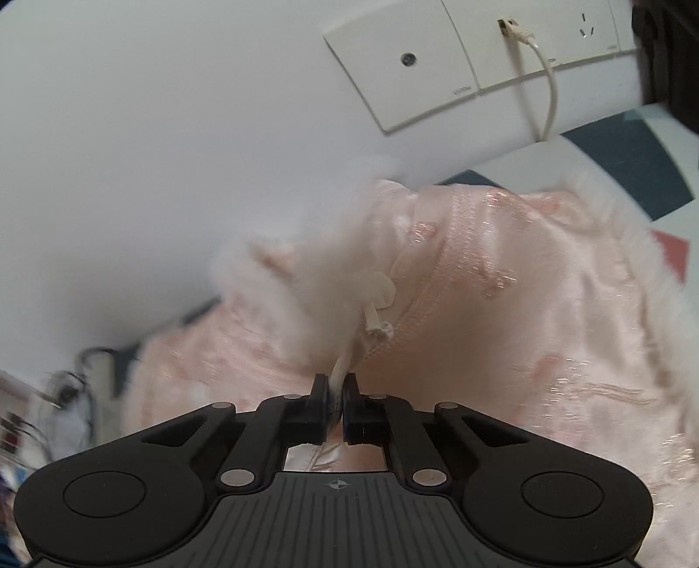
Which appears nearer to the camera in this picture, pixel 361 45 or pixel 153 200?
pixel 361 45

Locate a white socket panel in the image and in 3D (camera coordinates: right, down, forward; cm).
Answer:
[406, 66], at (5.7, -17.8, 19.1)

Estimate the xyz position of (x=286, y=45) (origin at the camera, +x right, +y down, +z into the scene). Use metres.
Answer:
(-0.029, -0.182, 0.175)

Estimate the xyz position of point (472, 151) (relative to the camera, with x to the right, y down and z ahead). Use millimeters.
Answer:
(126, -139, 250)

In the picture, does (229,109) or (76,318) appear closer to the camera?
(229,109)

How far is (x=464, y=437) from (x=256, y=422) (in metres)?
0.05

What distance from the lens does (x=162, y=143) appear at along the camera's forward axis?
22.2cm

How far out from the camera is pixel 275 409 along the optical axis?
0.09 m

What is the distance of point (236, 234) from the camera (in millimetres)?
311

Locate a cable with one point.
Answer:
[551,88]

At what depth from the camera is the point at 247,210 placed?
29.1cm

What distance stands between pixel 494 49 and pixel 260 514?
0.972 feet

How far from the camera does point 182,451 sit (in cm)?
6.4

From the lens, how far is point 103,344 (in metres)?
0.44

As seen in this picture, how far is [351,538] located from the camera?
43mm

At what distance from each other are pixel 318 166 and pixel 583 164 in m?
0.23

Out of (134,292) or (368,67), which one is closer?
(368,67)

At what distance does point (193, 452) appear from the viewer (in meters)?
0.06

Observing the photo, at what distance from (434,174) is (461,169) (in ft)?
0.09
